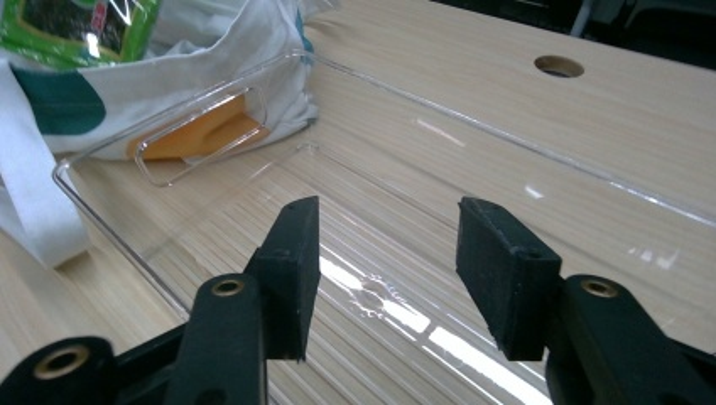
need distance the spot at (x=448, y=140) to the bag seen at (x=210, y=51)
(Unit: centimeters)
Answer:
Around 18.6 centimeters.
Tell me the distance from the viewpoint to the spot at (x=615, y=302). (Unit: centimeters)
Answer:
About 6.4 centimeters.
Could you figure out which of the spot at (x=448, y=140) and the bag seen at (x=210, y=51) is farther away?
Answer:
Probably the spot at (x=448, y=140).
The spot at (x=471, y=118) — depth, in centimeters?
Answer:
I'd estimate 31.9 centimeters.
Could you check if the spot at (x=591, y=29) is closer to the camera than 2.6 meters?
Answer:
yes
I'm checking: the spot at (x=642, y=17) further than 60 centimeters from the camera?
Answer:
yes
